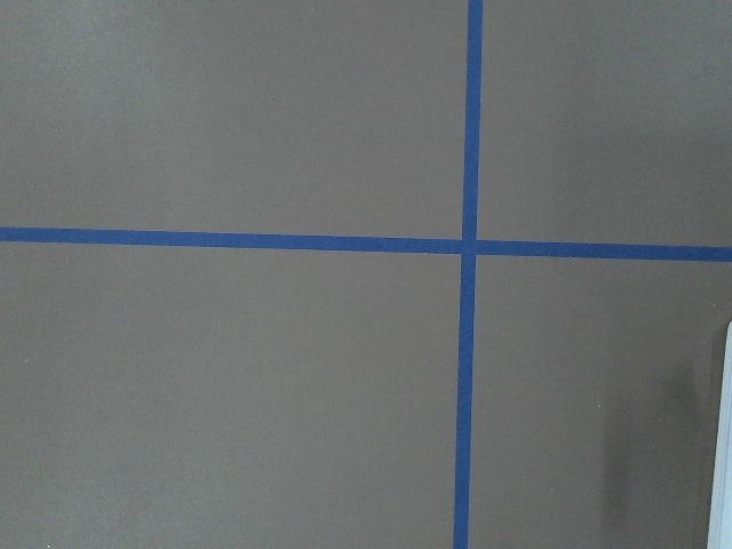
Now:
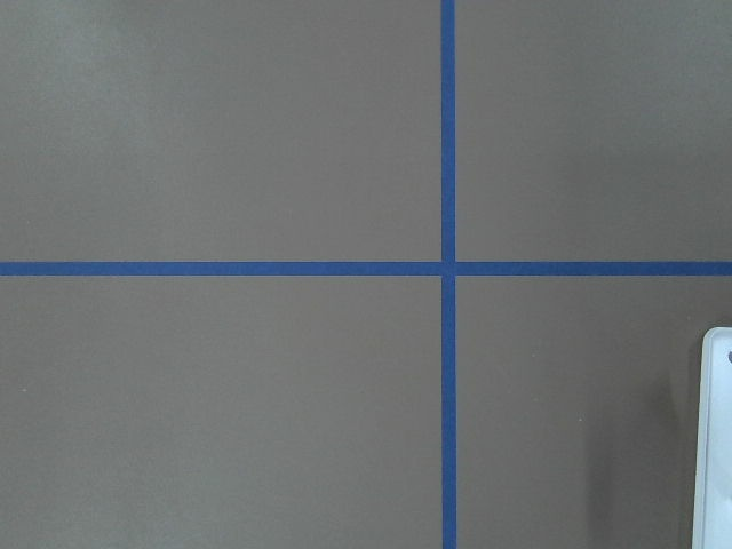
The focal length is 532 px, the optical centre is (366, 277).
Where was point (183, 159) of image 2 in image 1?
[195, 125]
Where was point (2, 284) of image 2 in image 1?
[4, 250]
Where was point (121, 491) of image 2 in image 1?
[124, 467]
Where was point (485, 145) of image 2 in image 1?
[511, 120]
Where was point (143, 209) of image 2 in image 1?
[153, 176]
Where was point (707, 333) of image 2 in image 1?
[731, 321]
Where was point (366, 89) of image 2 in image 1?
[389, 58]
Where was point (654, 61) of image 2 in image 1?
[689, 37]
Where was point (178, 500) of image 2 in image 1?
[183, 477]
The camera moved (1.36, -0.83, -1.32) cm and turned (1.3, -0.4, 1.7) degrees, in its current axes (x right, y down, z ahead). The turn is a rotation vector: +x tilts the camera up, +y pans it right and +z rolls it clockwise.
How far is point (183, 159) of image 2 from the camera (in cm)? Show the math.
Same point in image 1: (195, 125)
Lens distortion: small
With the camera's turn undone = (195, 125) rotated by (-1.3, 0.4, -1.7) degrees = (196, 143)
Parallax in y = 143 - 159 = -16 px
Pixels from centre = 143 - 277 = -134 px
Depth = (focal length * move down - pixels from centre * move ahead) / parallax = (532 * (-0.83) - (-134) * (-1.32)) / (-16) = (-441.56 - 176.88) / (-16) = -618.44 / (-16) = 38.7 cm
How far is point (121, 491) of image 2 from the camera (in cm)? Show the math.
Same point in image 1: (124, 467)
Lens distortion: small
With the camera's turn undone = (124, 467) rotated by (-1.3, 0.4, -1.7) degrees = (132, 487)
Parallax in x = 132 - 121 = 11 px
Pixels from centre = 132 - 366 = -234 px
Depth = (focal length * move right - pixels from centre * move ahead) / parallax = (532 * 1.36 - (-234) * (-1.32)) / 11 = (723.52 - 308.88) / 11 = 414.64 / 11 = 37.7 cm
